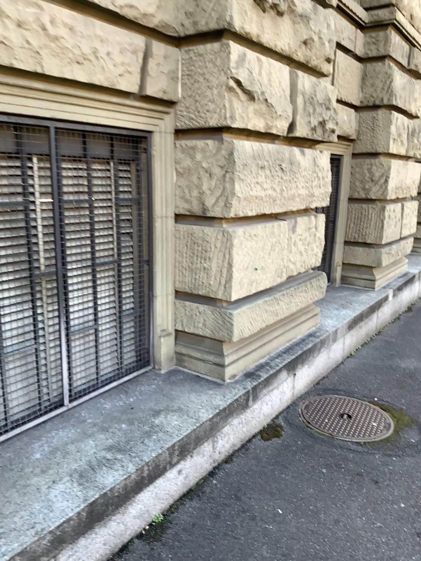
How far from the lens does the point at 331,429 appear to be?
3.06m

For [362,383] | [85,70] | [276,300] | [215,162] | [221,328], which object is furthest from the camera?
[362,383]

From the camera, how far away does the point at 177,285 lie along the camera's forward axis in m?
2.99

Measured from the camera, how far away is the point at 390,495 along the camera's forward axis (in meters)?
2.46

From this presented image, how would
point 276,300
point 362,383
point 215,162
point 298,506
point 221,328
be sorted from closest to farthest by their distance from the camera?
point 298,506 → point 215,162 → point 221,328 → point 276,300 → point 362,383

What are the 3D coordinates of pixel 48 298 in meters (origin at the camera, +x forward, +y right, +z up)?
(2.52, -0.88, -0.13)

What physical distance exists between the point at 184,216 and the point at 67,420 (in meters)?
1.34

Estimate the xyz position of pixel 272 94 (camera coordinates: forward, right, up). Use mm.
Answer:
(2973, 398, 1152)

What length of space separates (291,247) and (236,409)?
1.31 m

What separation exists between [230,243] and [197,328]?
593 mm

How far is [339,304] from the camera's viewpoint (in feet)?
15.8

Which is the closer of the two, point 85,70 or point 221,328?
point 85,70

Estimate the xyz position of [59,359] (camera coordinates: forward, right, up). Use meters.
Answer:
(2.61, -0.84, -0.48)

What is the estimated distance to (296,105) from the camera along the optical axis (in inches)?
129

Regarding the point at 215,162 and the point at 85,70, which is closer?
the point at 85,70

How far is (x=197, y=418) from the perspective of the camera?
2527mm

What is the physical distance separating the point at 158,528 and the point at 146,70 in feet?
7.70

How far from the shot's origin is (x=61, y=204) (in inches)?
98.6

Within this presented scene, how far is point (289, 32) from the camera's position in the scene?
3.16m

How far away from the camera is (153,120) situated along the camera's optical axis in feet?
8.90

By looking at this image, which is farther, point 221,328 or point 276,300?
point 276,300

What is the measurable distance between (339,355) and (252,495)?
2.09 metres

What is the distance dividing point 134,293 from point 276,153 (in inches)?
51.7
